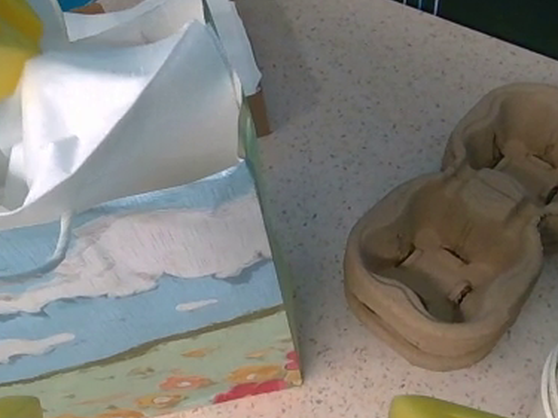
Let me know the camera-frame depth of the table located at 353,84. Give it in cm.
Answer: 59.2cm from the camera.
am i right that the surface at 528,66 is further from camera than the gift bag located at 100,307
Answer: yes
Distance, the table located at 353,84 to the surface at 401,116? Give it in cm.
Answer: Roughly 6.3cm in a straight line.
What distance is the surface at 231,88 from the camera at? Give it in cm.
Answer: Somewhere near 23.4cm.
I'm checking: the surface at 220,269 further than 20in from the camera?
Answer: no
